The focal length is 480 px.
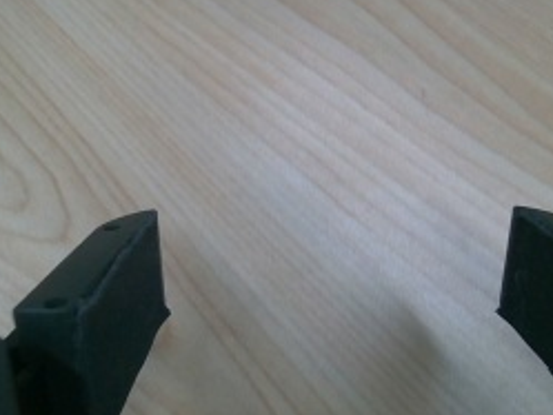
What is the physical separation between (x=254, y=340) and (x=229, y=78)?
0.247 ft

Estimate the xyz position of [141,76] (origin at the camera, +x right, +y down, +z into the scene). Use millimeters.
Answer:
(-39, -38, 140)

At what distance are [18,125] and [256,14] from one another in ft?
0.25

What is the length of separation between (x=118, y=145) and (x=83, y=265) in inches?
2.52

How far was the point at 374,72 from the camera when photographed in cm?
14.8

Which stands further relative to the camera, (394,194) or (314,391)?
(394,194)

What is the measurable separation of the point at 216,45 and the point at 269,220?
0.06 meters

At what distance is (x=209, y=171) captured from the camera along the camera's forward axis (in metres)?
0.13

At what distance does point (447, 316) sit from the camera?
0.12 meters

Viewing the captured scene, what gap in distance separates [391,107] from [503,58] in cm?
4.5

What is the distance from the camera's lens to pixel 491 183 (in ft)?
0.45

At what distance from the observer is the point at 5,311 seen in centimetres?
11.2

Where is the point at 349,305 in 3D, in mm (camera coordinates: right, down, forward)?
(18, 24, 119)

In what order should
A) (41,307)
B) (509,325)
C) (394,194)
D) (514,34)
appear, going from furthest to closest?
(514,34) → (394,194) → (509,325) → (41,307)

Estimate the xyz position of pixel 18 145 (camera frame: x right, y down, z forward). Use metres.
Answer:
(-0.068, -0.016, 0.128)

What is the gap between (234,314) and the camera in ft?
0.38

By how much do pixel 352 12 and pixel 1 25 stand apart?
0.352 ft

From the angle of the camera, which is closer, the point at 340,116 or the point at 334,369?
the point at 334,369

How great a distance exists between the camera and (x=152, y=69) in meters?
0.14

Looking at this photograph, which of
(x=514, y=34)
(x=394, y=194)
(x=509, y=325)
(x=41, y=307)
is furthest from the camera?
(x=514, y=34)

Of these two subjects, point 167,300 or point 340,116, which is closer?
point 167,300

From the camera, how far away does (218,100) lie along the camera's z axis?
13.9cm

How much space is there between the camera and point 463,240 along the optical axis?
0.422ft
